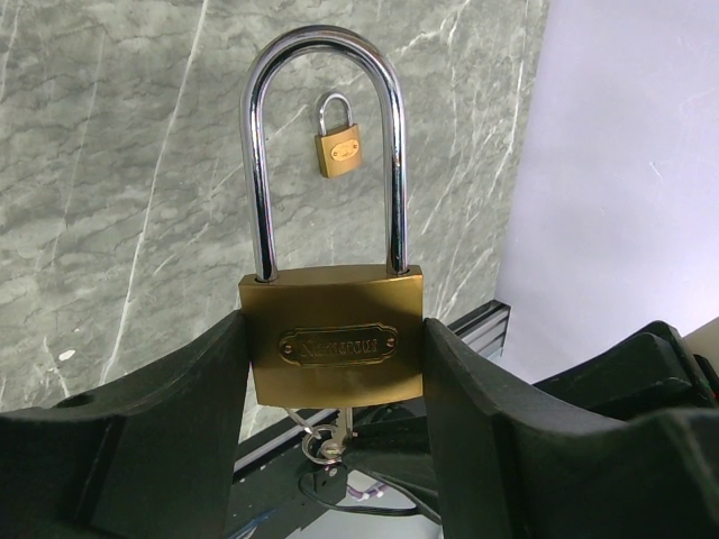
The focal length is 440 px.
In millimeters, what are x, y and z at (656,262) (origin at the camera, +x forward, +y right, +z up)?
(522, 358, 12)

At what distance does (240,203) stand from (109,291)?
96 millimetres

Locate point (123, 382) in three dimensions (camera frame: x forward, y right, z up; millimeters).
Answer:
(87, -47, -22)

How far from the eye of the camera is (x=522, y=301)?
660mm

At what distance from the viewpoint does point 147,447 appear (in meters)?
0.07

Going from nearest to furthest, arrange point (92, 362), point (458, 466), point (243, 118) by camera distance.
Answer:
point (458, 466)
point (243, 118)
point (92, 362)

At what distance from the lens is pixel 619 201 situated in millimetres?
531

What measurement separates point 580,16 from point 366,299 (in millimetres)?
545

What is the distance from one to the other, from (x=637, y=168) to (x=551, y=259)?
0.513 ft

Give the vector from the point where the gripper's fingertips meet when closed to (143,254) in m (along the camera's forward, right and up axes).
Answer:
(0.110, -0.121, 0.028)

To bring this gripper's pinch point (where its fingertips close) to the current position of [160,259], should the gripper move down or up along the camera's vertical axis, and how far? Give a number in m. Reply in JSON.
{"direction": "up", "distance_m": 0.025}

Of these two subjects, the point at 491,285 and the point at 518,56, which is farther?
the point at 491,285

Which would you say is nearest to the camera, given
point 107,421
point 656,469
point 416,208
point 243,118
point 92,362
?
point 656,469

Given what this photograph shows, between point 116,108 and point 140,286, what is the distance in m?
0.10

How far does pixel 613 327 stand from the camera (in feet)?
1.90

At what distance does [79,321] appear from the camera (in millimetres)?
245

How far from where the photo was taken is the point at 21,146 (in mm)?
203

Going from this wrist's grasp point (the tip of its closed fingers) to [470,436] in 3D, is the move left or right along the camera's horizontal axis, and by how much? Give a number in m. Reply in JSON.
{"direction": "right", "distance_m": 0.026}

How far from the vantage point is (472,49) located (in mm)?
415

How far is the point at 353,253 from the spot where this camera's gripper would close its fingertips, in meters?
0.24

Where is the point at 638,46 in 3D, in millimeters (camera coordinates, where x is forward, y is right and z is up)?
(475, 307, 247)

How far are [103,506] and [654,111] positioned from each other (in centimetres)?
59.6

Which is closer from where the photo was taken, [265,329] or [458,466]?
[458,466]

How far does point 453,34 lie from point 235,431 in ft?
1.28

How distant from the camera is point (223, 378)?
0.11 m

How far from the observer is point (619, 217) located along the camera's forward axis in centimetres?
53.6

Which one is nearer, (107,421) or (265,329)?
(107,421)
